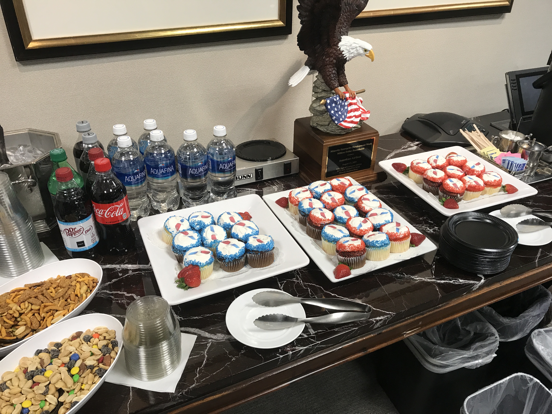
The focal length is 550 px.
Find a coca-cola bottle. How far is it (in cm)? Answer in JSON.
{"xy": [111, 210], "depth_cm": 117.3}
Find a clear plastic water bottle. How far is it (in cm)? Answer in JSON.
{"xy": [131, 176], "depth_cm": 128.9}
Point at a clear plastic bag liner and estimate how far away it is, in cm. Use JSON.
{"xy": [455, 344], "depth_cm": 150.2}
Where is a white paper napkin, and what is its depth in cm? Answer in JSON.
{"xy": [156, 385], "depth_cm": 98.3}
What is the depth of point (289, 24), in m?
1.530
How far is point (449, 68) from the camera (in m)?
1.899
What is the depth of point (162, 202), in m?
1.415
